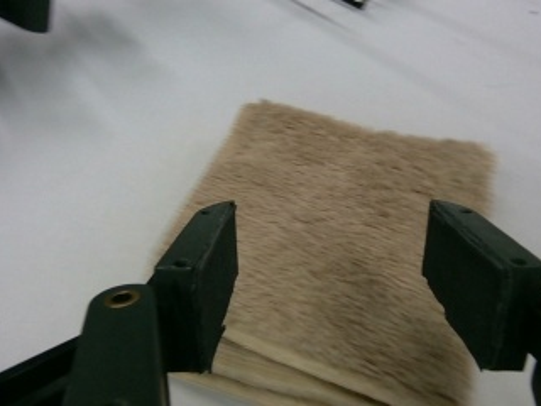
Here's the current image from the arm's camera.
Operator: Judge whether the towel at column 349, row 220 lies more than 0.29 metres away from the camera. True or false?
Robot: false
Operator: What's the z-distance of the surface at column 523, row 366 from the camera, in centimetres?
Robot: I'd estimate 6.9 centimetres.
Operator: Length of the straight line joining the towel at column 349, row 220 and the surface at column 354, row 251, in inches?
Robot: Best guess: 0.6 inches.
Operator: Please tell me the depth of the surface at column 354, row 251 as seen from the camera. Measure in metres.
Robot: 0.146 metres from the camera.
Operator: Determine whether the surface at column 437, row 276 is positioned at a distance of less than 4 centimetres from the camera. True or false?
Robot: false
